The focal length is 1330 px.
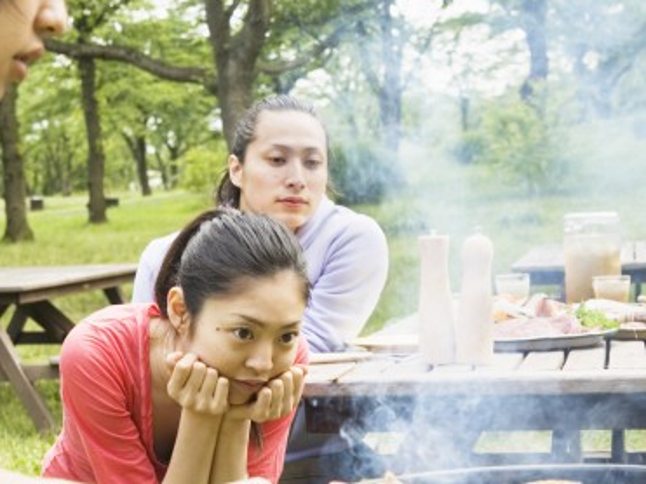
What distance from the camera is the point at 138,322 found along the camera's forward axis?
2.80m

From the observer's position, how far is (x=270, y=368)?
2574 millimetres

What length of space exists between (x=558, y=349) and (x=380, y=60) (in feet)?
73.1

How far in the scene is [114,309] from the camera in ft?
9.59

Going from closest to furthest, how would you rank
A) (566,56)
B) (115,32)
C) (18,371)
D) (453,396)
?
(453,396) → (18,371) → (115,32) → (566,56)

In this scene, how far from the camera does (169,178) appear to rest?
45.9 metres

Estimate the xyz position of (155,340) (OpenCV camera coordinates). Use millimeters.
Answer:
(-353, 208, 2788)

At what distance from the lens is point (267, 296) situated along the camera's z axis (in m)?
2.56

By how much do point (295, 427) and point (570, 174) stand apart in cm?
1489

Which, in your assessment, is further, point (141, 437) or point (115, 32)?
point (115, 32)

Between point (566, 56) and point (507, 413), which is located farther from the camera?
point (566, 56)

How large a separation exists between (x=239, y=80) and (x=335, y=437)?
9563mm

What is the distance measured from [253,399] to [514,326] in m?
1.39

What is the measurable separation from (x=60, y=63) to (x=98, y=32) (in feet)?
11.5

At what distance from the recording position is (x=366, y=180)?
18452 millimetres

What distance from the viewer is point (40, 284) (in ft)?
22.1

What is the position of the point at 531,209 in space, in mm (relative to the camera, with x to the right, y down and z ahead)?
(2531, -383, 16472)

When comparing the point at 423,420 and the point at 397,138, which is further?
the point at 397,138

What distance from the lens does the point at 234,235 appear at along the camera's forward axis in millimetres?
2633

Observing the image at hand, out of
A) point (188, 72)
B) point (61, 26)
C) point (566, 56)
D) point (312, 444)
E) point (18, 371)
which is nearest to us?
point (61, 26)

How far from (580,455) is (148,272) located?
2029 millimetres

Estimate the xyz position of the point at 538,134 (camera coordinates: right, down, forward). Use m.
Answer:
(2.75, -1.36, 17.40)

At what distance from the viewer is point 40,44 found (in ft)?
4.55
